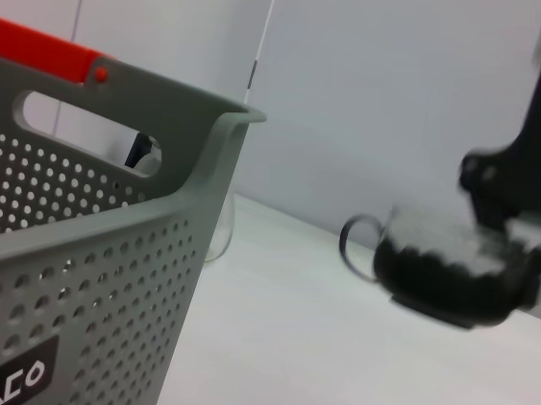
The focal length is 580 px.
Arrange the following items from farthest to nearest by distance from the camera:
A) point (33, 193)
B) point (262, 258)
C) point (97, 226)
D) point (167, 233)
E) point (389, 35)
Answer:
point (389, 35)
point (262, 258)
point (33, 193)
point (167, 233)
point (97, 226)

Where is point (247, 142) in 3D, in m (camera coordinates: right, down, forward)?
(-0.034, -0.090, 0.870)

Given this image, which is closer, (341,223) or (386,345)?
(386,345)

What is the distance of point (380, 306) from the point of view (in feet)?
2.021

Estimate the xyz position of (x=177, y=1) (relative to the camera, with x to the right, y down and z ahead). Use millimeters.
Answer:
(-103, -223, 649)

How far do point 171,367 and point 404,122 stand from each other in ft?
1.717

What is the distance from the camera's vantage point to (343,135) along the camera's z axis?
2.710 feet

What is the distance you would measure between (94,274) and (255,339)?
0.914ft

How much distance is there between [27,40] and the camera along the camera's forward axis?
37.2cm

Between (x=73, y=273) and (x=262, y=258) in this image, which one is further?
(x=262, y=258)

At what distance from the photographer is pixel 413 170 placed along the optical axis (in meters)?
0.806

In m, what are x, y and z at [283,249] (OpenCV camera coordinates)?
(0.016, 0.056, 0.700)

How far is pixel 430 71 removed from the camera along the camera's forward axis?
0.780m

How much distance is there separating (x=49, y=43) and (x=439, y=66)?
55.0cm

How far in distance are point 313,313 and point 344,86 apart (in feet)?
1.255

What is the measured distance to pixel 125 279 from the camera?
0.226m

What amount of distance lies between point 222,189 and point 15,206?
0.572ft

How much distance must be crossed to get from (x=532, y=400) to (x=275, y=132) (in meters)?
0.489

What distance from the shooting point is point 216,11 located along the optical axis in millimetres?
734

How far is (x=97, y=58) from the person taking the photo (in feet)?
1.183

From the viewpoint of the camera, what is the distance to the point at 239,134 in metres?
0.277

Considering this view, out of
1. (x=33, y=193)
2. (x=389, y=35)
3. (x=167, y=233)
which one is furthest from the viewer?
(x=389, y=35)
